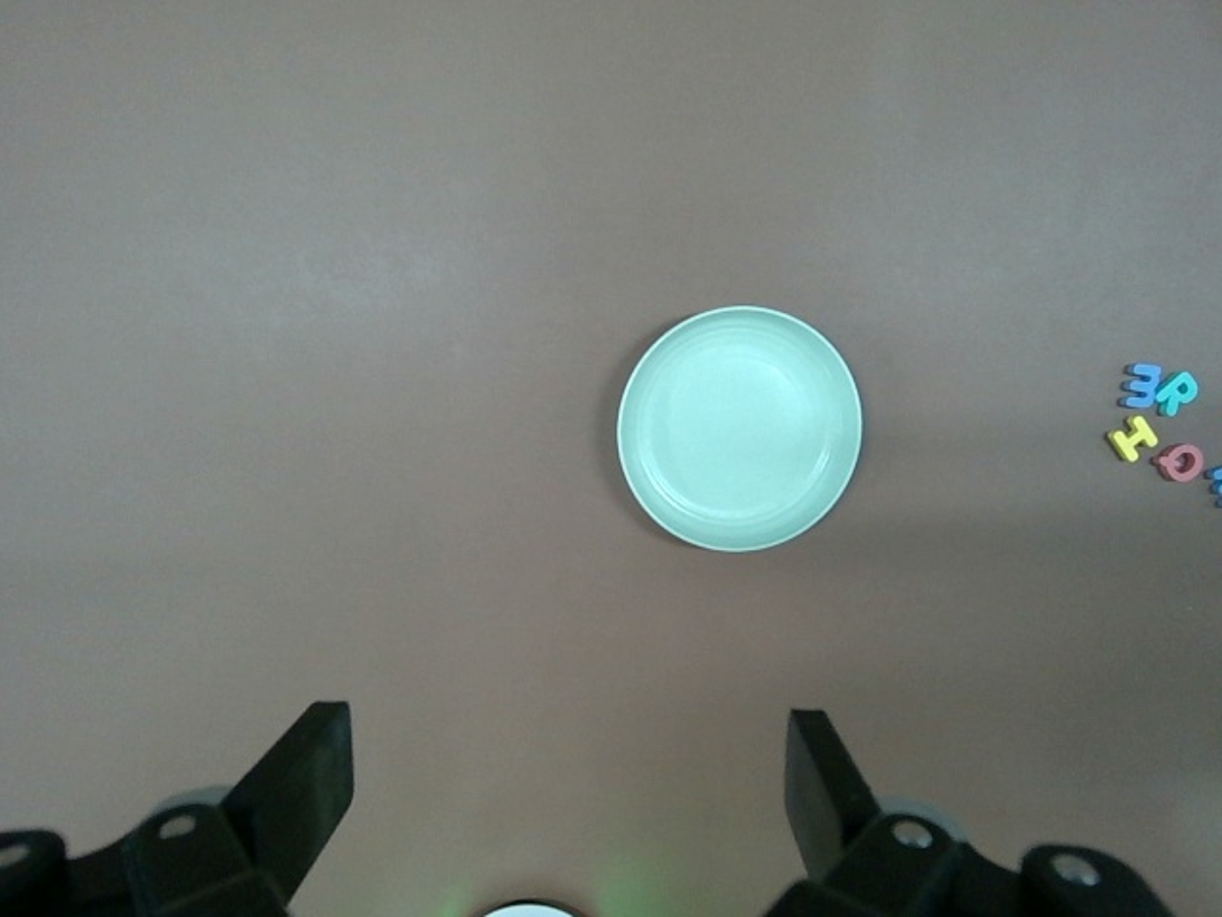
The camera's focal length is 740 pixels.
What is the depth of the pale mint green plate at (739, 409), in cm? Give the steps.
Physical size ≈ 19.9 cm
Edges: (740, 306), (740, 551)
Apparent size = 551 − 306 = 245 px
Depth = focal length × physical size / apparent size = 740 × 19.9 / 245 = 60.1 cm
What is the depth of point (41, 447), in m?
0.605
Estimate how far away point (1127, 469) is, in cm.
64.2
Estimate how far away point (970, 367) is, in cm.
62.2
